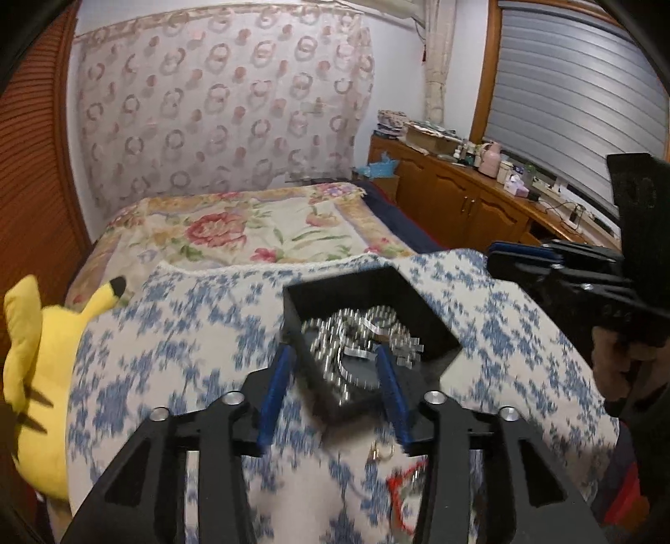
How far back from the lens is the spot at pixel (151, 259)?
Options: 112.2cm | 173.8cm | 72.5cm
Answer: 72.5cm
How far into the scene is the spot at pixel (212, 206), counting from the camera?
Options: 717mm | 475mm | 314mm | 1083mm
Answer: 1083mm
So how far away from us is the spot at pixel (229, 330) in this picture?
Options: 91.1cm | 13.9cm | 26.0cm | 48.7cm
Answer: 26.0cm
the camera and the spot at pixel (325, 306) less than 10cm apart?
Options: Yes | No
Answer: No
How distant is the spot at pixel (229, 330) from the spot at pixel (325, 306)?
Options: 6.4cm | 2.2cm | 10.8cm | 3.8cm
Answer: 10.8cm
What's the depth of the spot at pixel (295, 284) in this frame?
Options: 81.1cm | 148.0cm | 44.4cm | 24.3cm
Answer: 24.3cm
